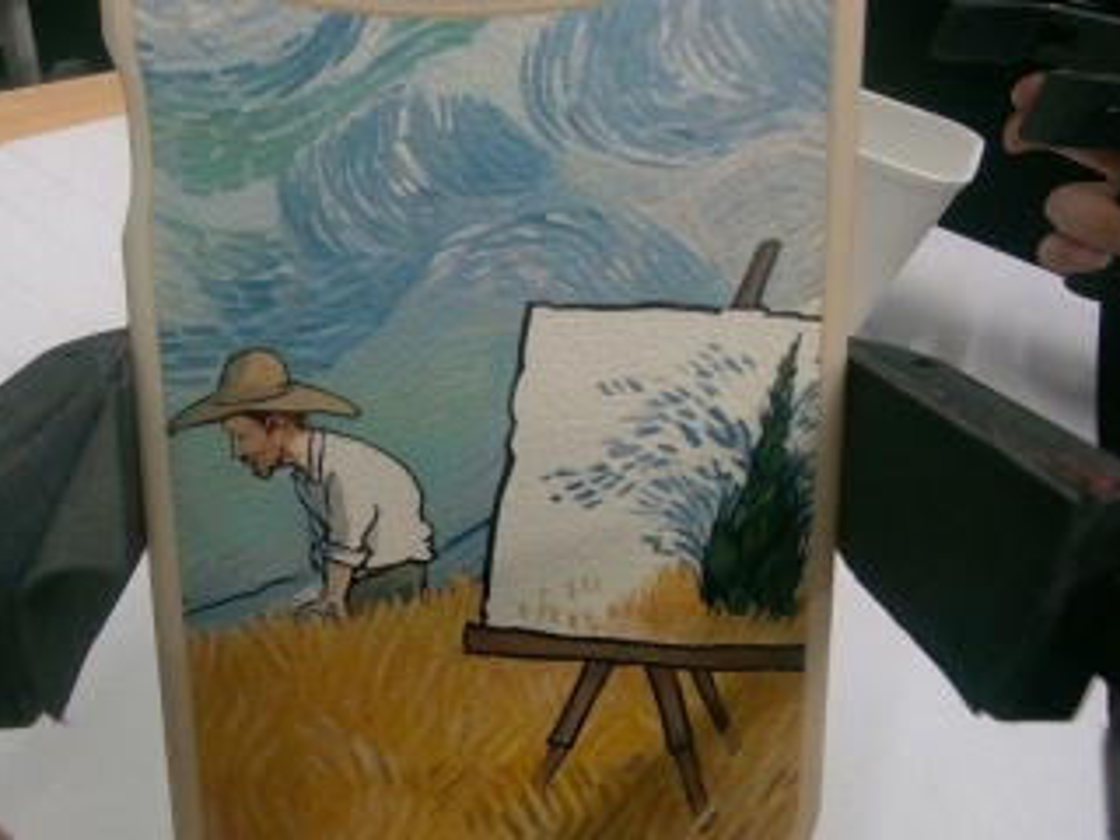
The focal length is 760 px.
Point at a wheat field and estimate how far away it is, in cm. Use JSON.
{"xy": [372, 729], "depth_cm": 8.5}
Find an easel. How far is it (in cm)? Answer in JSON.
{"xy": [600, 656], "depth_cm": 8.4}
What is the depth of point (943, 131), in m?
0.34
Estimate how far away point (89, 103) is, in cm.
41.7
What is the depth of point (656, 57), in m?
0.08
